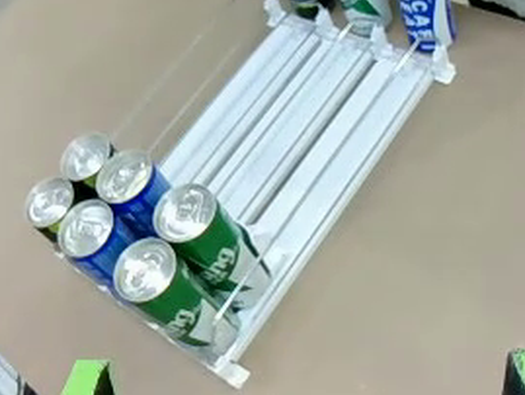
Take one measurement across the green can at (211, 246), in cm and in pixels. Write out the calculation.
Actual size ≈ 4.8 cm
Opposite edges: (192, 265), (236, 224)
Size in pixels = √((236 - 192)² + (265 - 224)²) = 60 px
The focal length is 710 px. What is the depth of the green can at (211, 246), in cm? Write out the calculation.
Distance = focal length · actual size / size in pixels = 710 · 4.8 / 60 = 56.8 cm
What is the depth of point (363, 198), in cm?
65.9
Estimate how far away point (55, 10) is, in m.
0.990
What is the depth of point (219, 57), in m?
0.825
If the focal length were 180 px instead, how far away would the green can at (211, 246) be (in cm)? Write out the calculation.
Distance = focal length · actual size / size in pixels = 180 · 4.8 / 60 = 14.4 cm
